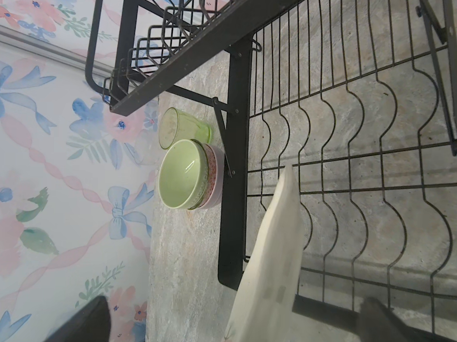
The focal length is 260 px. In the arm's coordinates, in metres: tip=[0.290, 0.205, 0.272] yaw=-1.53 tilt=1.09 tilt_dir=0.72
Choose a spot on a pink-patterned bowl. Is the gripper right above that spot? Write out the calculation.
Pink-patterned bowl: at (214, 171)
Where the gripper would land: (431, 269)
Offset right in the picture: about -0.251 m
Offset up in the picture: about 0.131 m
Picture right, in the arm's axes = (cos(yaw), sin(yaw)) = (cos(-1.53), sin(-1.53)) = (0.041, -0.999)
Picture up, in the arm's axes = (-sin(yaw), cos(yaw)) = (0.999, 0.041)
Move = offset right * picture right + offset up * picture up = -0.251 * (0.041, -0.999) + 0.131 * (0.999, 0.041) = (0.121, 0.256) m
Goal = tip + move = (0.290, 0.205) + (0.121, 0.256) = (0.411, 0.461) m
Distance to move = sqrt(0.121^2 + 0.256^2) = 0.283 m
Lined up (within 0.02 m)? 0.283 >= 0.02, so no
